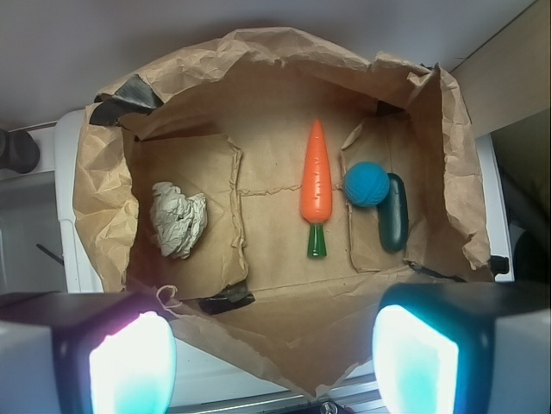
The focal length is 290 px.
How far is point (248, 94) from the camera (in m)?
0.246
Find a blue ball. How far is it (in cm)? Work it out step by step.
Pixel: (366, 180)
Opposite edges: (343, 184), (389, 184)
Apparent span = 389 − 343 = 46 px
Actual span ≈ 3.7 cm
Depth = focal length × actual span ÷ apparent span = 290 × 3.7 ÷ 46 = 23.3 cm
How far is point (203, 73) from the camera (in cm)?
16.7
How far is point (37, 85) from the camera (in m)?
0.215
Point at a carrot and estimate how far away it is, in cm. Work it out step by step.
Pixel: (316, 177)
Opposite edges: (316, 120), (316, 256)
Apparent span = 256 − 120 = 136 px
Actual span ≈ 12.3 cm
Depth = focal length × actual span ÷ apparent span = 290 × 12.3 ÷ 136 = 26.2 cm
